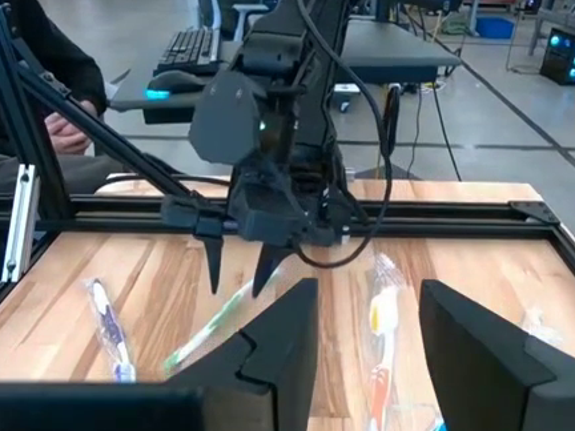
Prompt: Which of the point at 518,25 and the point at 483,331 is at the front, depth-wise?
Response: the point at 483,331

Prompt: Tell me if the point at 527,45 is nearer to the camera than 1000 centimeters.
Response: yep

Prompt: What is the distance between the camera and the point at 44,224 (cm)?
Response: 64.5 centimeters

